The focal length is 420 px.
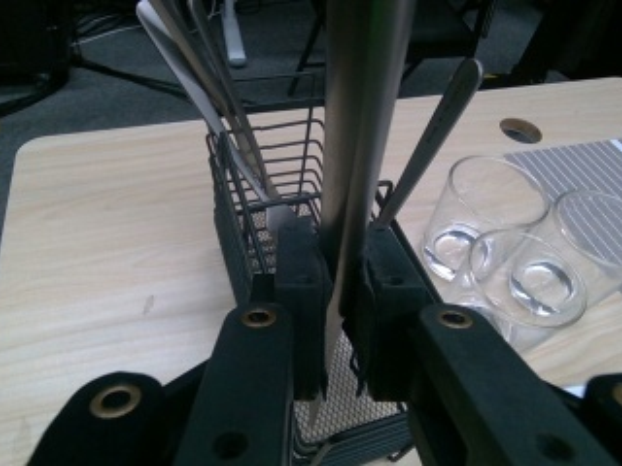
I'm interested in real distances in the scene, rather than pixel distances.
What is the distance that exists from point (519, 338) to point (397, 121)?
0.309 meters

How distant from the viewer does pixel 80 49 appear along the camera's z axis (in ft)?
5.382

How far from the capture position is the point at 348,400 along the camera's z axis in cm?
27.9

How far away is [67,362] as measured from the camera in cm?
28.2

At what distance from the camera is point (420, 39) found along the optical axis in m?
1.116

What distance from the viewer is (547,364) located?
1.054ft

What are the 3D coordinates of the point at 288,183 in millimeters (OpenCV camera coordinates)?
(-21, -47, 400)

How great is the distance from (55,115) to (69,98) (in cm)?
10.1

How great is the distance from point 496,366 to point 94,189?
15.58 inches

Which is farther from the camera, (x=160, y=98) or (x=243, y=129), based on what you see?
(x=160, y=98)

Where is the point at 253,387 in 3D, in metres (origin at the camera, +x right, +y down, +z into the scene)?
(-0.008, 0.021, 0.057)

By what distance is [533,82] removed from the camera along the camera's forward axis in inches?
62.70

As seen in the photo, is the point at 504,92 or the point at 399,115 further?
the point at 504,92

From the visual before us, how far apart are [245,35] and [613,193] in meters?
1.730

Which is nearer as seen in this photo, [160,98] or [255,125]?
[255,125]

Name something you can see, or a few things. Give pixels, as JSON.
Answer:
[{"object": "wire caddy", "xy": [259, 206]}]

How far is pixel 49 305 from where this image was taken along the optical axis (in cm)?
30.6

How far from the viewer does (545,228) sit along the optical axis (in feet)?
0.996
